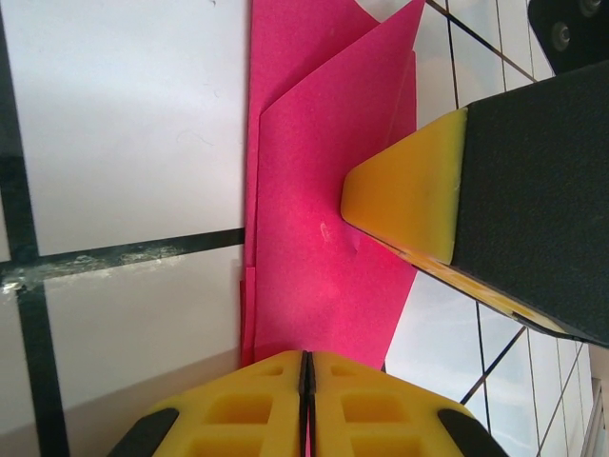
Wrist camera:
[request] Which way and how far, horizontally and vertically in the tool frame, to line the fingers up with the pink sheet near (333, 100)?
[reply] right 0.8 cm; up 5.7 cm
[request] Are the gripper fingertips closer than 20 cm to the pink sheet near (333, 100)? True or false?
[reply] true
